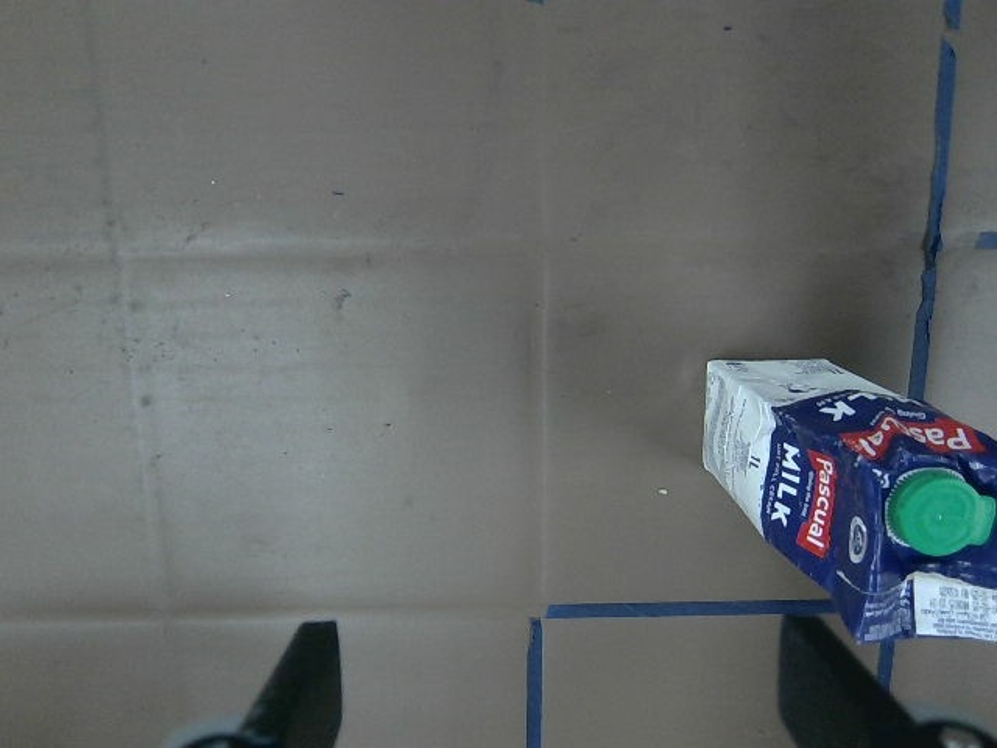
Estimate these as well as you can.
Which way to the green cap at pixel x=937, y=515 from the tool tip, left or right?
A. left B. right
B
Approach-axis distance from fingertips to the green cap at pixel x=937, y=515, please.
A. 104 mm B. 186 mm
A
